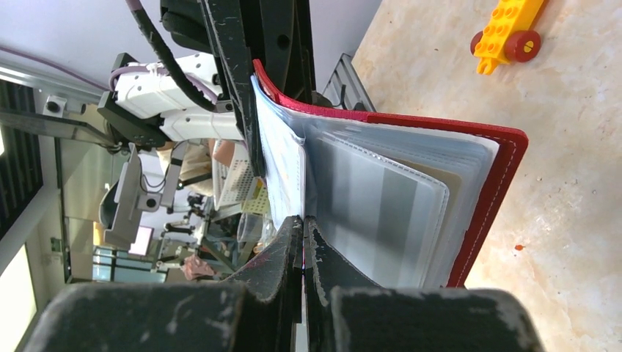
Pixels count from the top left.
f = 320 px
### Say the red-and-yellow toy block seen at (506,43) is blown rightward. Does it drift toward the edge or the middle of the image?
the edge

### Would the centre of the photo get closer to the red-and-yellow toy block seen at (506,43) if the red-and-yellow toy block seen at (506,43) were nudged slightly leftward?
yes

